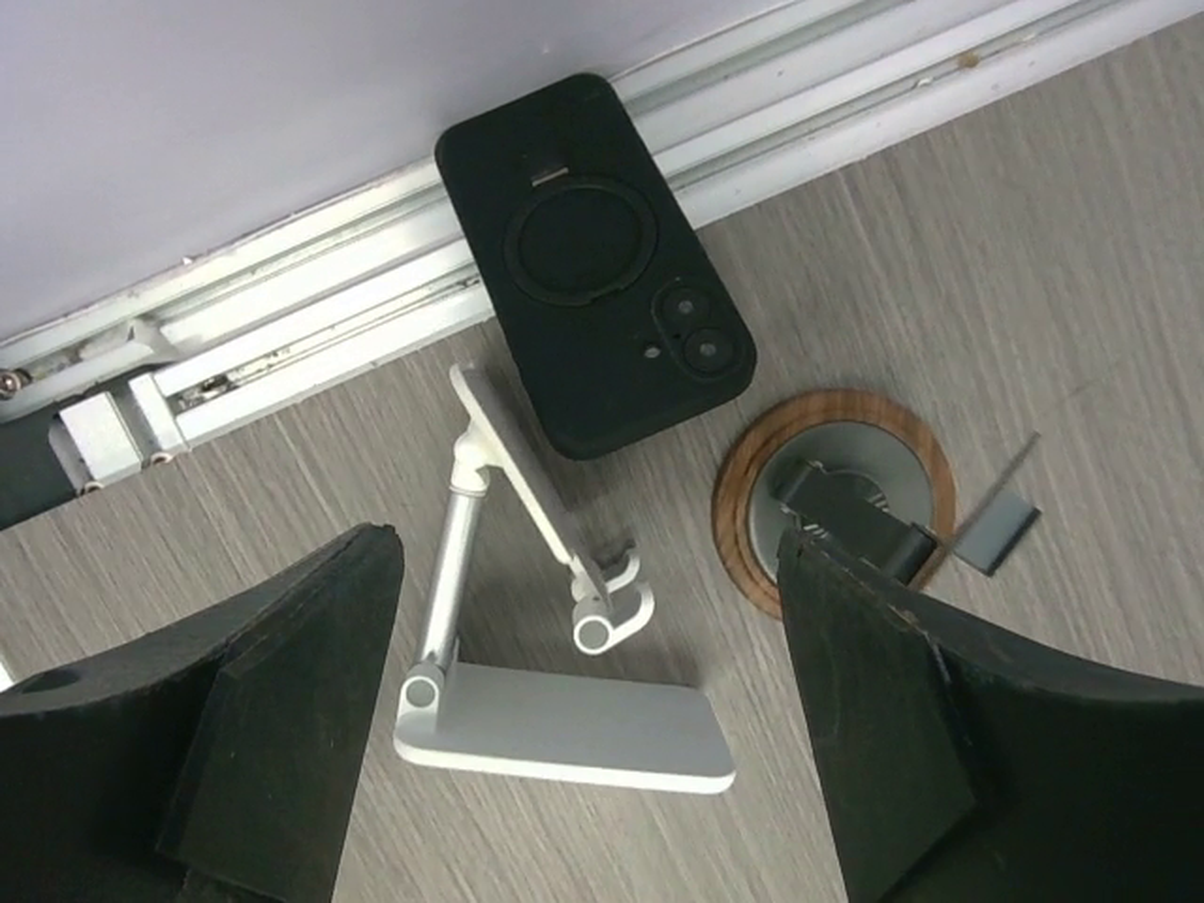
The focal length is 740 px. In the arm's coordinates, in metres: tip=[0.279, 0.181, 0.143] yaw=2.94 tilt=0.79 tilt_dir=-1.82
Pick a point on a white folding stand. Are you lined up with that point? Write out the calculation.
White folding stand: pixel (640, 736)
Spot straight below the gripper: (571, 473)
Gap right in the image ≈ 0.022 m
Gap up in the image ≈ -0.083 m
Image right, in the arm's axes = (cos(yaw), sin(yaw)) = (cos(2.94), sin(2.94)) = (-0.980, 0.200)
Image up, in the arm's axes = (-sin(yaw), cos(yaw)) = (-0.200, -0.980)
Move = gap right × image right + gap up × image up = 0.022 × (-0.980, 0.200) + (-0.083) × (-0.200, -0.980) = (-0.005, 0.086) m
Goal = tip + move = (0.279, 0.181) + (-0.005, 0.086) = (0.274, 0.267) m
Length of the move = √((-0.005)² + 0.086²) = 0.086 m
Lined up (within 0.02 m)? 0.086 ≥ 0.02, so no
